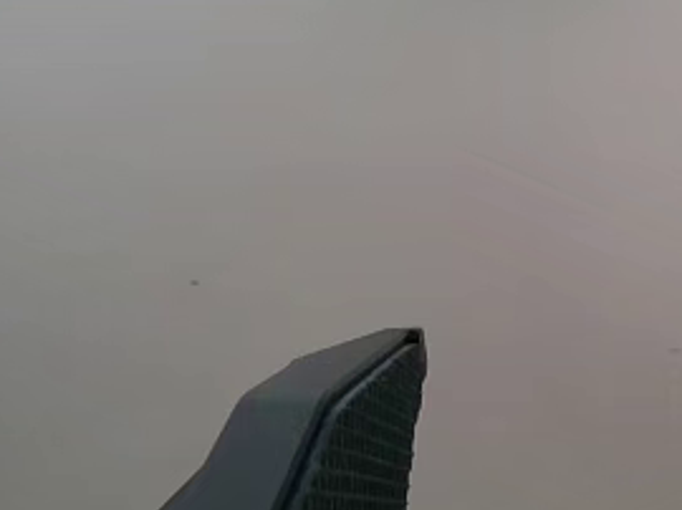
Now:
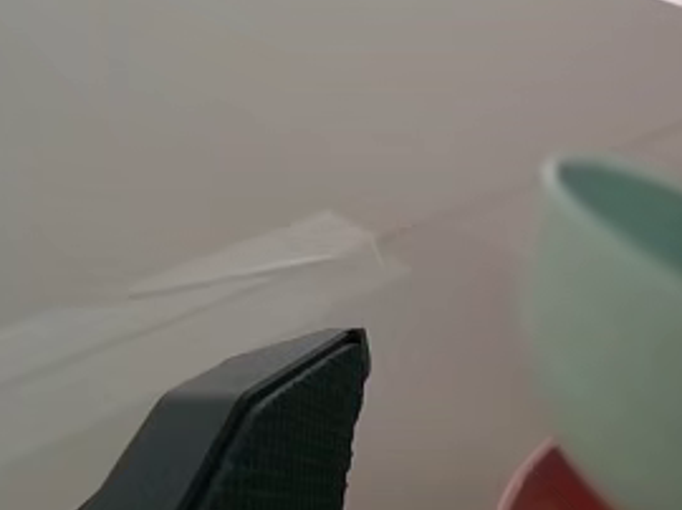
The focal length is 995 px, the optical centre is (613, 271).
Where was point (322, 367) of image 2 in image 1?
on the gripper
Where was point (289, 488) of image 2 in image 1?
on the gripper
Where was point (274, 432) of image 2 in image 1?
on the gripper
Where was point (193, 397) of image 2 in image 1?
on the gripper
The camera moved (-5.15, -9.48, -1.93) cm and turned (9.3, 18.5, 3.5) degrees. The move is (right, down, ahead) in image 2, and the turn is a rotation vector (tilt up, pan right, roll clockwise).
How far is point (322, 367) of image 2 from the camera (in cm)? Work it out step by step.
Match in image 1: it moves with the camera, so can't triangulate
Depth ≈ 8.8 cm
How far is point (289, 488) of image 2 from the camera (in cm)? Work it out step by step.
Match in image 1: it moves with the camera, so can't triangulate
Depth ≈ 8.0 cm
